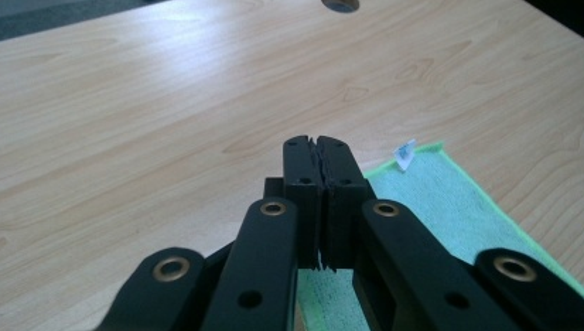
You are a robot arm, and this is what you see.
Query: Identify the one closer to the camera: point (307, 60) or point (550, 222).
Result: Point (550, 222).
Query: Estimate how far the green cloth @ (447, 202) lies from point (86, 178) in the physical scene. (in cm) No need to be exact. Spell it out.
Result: Twenty-eight centimetres.
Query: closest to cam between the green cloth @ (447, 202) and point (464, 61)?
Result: The green cloth @ (447, 202).
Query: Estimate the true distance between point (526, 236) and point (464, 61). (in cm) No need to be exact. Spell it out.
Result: Twenty centimetres.
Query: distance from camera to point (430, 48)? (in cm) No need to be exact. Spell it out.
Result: Thirty-five centimetres.
